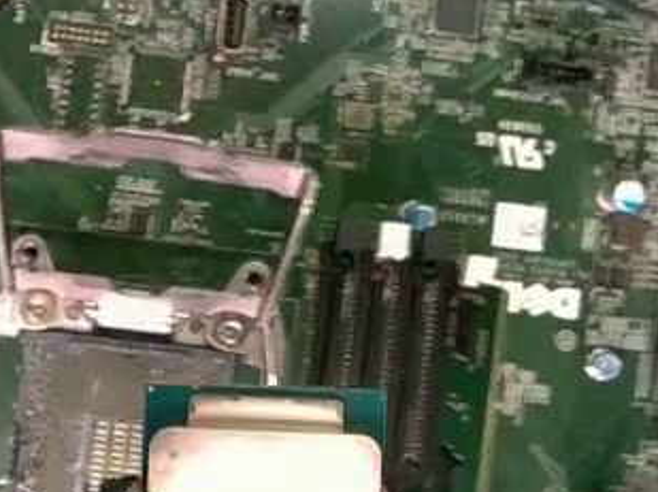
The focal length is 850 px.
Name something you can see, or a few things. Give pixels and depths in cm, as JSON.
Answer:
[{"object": "motherboard", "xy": [177, 62], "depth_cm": 20.6}, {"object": "socket", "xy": [71, 431], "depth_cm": 20.4}]

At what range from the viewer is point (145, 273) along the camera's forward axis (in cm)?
20.8

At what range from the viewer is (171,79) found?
8.11 inches

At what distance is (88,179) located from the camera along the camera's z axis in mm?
203

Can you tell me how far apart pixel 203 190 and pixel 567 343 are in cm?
10.2

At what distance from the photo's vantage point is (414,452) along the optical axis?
0.726 feet

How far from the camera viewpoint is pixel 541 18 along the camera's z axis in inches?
8.85

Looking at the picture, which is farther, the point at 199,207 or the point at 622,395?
the point at 622,395

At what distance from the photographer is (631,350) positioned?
235mm

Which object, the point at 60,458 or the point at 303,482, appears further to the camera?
the point at 60,458

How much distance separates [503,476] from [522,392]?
0.86 inches

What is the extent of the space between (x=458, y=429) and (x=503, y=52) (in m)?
0.095

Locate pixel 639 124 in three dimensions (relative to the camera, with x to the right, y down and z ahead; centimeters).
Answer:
(8.1, -3.2, 23.2)

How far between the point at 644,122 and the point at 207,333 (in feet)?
0.417

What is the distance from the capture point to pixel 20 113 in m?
0.199

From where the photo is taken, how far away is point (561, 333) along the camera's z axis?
0.231 metres

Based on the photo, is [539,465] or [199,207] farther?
[539,465]

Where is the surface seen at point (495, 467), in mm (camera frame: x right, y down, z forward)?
(41, 56, 230)
